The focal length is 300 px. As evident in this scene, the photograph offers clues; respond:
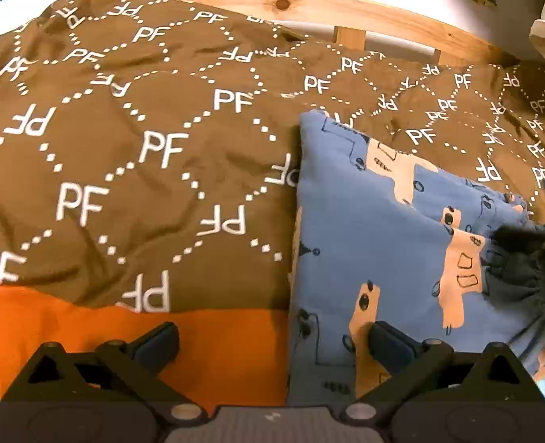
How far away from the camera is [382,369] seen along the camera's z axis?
130 millimetres

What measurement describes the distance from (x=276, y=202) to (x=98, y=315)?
0.143 metres

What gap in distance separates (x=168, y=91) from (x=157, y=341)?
0.193m

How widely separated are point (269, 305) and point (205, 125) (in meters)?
0.138

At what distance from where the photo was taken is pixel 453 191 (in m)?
0.186

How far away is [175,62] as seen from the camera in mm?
255

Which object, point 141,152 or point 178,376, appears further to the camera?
point 141,152

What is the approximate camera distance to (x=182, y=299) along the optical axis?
0.535ft

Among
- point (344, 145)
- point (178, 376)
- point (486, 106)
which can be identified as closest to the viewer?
point (178, 376)

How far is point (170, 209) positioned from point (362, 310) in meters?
0.136

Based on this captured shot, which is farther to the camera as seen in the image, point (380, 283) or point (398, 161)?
point (398, 161)

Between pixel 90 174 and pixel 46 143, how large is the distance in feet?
0.133

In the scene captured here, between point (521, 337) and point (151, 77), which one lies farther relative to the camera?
point (151, 77)

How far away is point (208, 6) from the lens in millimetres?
300

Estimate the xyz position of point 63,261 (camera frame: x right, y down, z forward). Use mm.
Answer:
(-121, 20, 140)

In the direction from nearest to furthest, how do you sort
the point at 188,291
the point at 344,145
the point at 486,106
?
the point at 188,291 < the point at 344,145 < the point at 486,106

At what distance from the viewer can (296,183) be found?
23.2 centimetres

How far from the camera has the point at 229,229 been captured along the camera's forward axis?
0.656 feet

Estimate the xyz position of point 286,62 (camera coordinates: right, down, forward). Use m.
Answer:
(0.016, -0.191, 0.320)

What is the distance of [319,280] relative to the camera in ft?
0.478

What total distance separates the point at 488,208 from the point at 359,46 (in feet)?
1.147

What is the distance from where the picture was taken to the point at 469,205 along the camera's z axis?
0.174 metres

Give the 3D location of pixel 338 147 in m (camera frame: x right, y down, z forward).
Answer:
(0.044, -0.050, 0.192)
